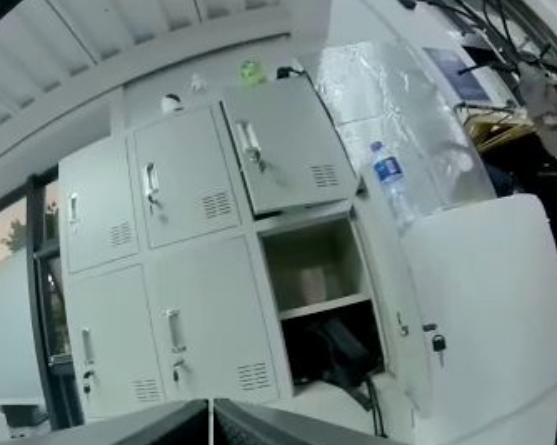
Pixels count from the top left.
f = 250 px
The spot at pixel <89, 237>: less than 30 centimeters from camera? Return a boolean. false
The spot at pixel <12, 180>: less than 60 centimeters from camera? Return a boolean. false
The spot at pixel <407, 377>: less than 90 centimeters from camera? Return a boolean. true
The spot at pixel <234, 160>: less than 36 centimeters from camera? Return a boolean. false
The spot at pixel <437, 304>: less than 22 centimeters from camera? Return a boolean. false
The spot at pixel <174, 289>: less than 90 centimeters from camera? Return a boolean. true
